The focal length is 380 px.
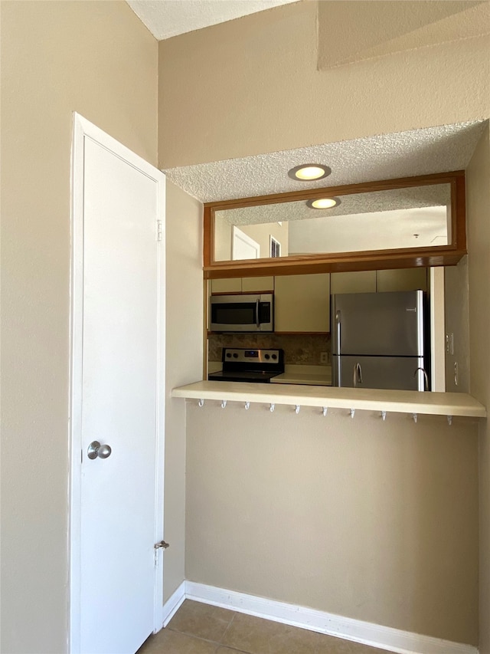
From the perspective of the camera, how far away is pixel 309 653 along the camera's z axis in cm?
159

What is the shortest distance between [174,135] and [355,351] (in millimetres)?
2235

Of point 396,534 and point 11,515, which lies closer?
point 11,515

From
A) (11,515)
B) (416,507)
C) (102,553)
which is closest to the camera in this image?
(11,515)

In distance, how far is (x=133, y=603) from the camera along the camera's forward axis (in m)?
1.51

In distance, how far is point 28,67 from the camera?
107cm

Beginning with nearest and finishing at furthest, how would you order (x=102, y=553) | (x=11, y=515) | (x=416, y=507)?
(x=11, y=515) → (x=102, y=553) → (x=416, y=507)

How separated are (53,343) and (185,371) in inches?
33.0

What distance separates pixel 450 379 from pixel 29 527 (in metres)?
1.93

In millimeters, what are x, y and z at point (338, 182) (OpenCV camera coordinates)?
(430, -663, 1753)

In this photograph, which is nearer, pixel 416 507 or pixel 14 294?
pixel 14 294

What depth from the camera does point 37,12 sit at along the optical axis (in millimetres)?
1093

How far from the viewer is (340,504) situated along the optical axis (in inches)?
67.8

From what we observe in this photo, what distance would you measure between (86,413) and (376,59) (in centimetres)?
158

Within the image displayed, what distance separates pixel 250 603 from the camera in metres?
1.83

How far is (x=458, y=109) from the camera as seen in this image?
4.16ft

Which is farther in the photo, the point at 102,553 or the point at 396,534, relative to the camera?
the point at 396,534

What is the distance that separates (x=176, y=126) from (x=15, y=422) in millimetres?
1323

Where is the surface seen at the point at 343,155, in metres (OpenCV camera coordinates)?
(0.39, -0.67, 1.50)

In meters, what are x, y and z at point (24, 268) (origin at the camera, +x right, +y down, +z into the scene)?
(-0.61, -0.16, 1.06)

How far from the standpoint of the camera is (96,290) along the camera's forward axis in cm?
131

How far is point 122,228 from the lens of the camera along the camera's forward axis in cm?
144

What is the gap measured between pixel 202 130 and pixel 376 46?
707 mm
